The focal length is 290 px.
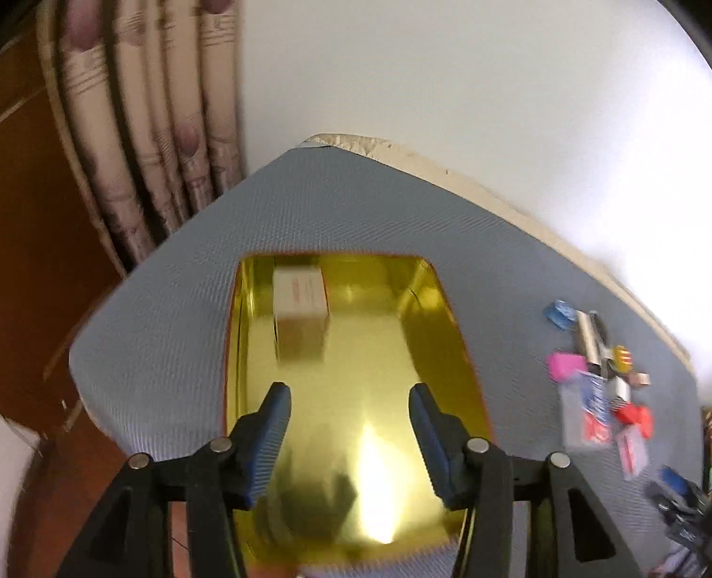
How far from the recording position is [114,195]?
440 millimetres

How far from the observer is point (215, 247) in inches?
10.92

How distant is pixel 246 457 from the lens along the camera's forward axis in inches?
2.63

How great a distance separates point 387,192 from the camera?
391 millimetres

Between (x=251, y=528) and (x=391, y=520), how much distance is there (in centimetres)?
9.5

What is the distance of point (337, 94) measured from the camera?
521 mm

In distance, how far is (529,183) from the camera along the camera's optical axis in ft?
1.57

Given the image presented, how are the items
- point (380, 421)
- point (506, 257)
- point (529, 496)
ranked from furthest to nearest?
1. point (506, 257)
2. point (380, 421)
3. point (529, 496)

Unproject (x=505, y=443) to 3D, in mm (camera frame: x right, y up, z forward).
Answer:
(123, -124, 191)

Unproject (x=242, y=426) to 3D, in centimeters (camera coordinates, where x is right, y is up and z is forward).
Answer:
(-3.6, -4.3, 8.0)

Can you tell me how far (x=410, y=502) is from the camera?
6.33 inches

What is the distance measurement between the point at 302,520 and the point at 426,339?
17.0 centimetres

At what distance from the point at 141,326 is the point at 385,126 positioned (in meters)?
0.55

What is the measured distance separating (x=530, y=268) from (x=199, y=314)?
39.8cm

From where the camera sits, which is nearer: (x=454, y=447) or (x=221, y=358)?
(x=454, y=447)

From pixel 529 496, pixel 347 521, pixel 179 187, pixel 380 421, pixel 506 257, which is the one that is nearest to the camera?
pixel 529 496

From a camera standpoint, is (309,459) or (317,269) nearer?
(309,459)

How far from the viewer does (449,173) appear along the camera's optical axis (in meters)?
0.48

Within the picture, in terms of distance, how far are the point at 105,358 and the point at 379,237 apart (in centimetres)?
30.6

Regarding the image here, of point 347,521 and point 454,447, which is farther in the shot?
point 347,521

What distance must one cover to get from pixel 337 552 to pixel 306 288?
0.18 m

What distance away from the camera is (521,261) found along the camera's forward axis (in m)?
0.35

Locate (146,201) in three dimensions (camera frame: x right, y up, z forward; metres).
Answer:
(-0.505, 0.224, 0.553)
